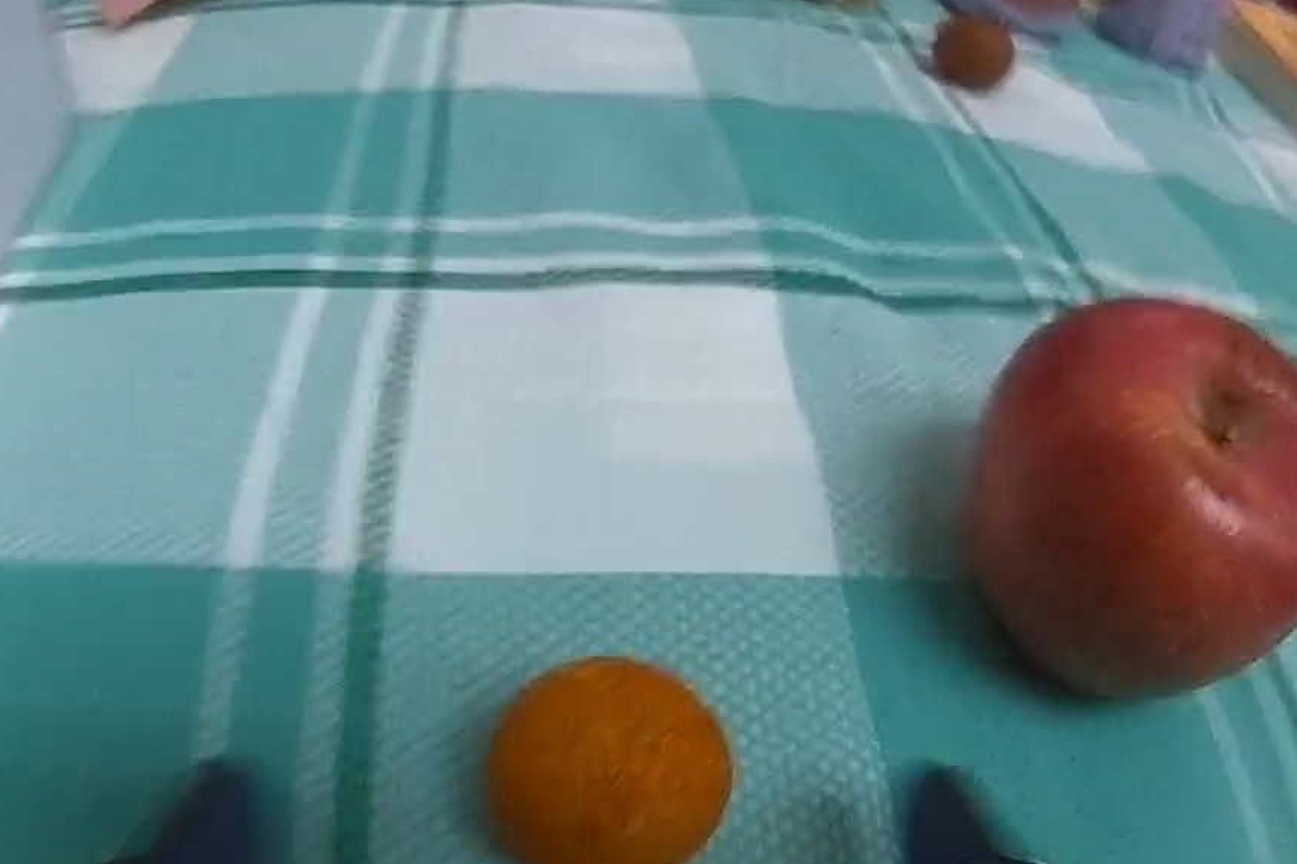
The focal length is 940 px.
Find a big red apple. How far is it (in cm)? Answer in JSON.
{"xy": [1159, 496], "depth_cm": 11.2}
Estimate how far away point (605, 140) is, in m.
0.24
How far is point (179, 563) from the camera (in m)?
0.15
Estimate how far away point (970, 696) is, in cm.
14.4
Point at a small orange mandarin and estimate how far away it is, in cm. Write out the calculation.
Location: (606, 772)
Edge pixels: (482, 773), (734, 773)
Size in pixels = 734 - 482 = 252 px
Physical size ≈ 3.2 cm
Depth = focal length × physical size / size in pixels = 940 × 3.2 / 252 = 11.9 cm
